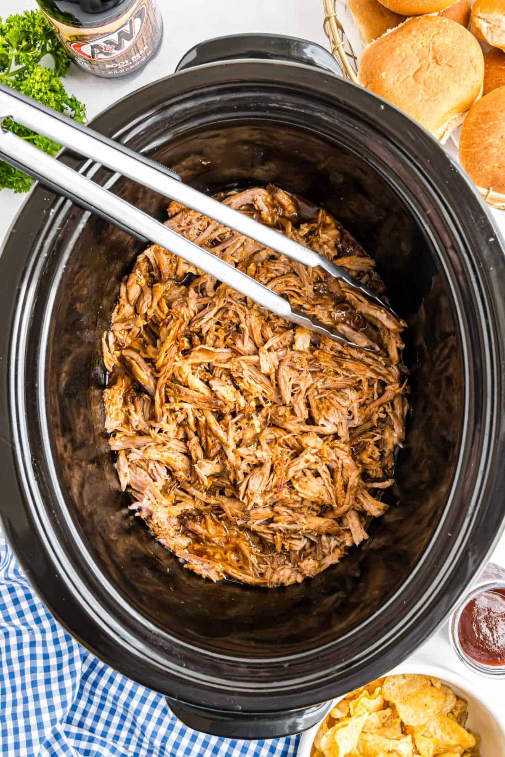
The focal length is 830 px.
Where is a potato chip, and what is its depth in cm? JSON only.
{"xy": [413, 697], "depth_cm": 60.5}
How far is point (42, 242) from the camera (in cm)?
47.6
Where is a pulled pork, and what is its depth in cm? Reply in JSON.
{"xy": [253, 398], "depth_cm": 54.6}
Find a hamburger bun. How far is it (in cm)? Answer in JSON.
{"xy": [426, 72], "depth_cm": 55.6}
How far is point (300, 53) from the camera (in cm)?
51.4
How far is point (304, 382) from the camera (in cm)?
54.5
